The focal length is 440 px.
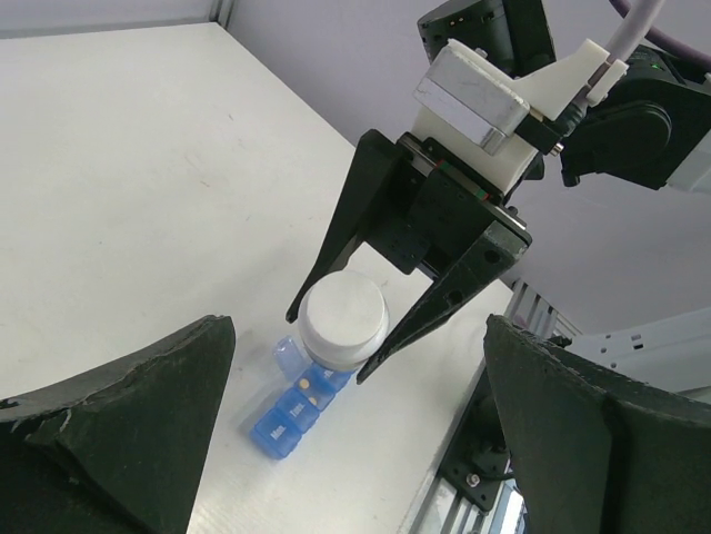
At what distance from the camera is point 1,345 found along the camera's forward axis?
340 mm

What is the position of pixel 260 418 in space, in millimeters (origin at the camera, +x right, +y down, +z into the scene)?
(-85, 130, 384)

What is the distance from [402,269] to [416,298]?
0.308 metres

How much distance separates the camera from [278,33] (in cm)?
77.0

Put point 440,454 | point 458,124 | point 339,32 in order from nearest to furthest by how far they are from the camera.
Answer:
point 458,124 < point 440,454 < point 339,32

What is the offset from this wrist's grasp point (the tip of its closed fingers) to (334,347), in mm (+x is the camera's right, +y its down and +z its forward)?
(-10, 19, 65)

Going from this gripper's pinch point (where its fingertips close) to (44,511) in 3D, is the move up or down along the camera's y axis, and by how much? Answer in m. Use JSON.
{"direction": "down", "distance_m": 0.019}

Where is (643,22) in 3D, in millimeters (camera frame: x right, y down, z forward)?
(105, -90, 157)

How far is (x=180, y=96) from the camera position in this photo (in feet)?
2.000

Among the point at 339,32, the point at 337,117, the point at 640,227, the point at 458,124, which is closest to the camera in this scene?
the point at 458,124

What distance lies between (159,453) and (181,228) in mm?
424

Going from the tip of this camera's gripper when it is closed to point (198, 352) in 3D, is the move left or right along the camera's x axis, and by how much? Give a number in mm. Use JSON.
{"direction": "left", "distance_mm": 43}

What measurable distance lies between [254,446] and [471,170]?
0.305 meters

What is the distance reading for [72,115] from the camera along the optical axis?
1.646 ft

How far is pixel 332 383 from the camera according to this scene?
437mm

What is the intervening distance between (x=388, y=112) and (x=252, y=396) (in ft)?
1.731

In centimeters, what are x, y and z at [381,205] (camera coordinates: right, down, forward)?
(1.5, -4.0, 26.3)

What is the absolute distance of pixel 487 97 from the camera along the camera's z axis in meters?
0.166

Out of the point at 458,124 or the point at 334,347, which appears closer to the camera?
the point at 458,124

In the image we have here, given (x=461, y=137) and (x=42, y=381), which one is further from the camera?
(x=42, y=381)

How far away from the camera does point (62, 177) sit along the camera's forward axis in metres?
0.450

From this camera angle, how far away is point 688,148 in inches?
9.62

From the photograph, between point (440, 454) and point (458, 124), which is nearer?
point (458, 124)

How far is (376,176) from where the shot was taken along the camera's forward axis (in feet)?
0.742

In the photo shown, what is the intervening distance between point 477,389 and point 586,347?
163mm

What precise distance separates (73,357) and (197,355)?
313 millimetres

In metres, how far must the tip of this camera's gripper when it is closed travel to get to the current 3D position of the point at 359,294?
0.071
